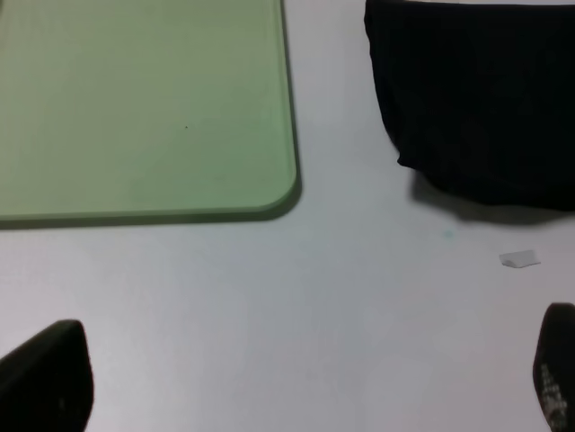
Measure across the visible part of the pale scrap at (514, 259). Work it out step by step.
Physical span ≈ 2.7 cm
Edge pixels: (501, 262), (535, 257)
Span in pixels = √((535 − 501)² + (262 − 257)²) = 34 px
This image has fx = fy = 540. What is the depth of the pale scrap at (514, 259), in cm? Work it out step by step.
Depth = focal length × physical span ÷ span in pixels = 540 × 2.7 ÷ 34 = 42.9 cm
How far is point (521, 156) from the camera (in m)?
0.429
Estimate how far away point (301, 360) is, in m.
0.361
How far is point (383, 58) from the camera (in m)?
0.474
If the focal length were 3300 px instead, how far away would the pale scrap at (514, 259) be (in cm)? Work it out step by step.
Depth = focal length × physical span ÷ span in pixels = 3300 × 2.7 ÷ 34 = 262.1 cm
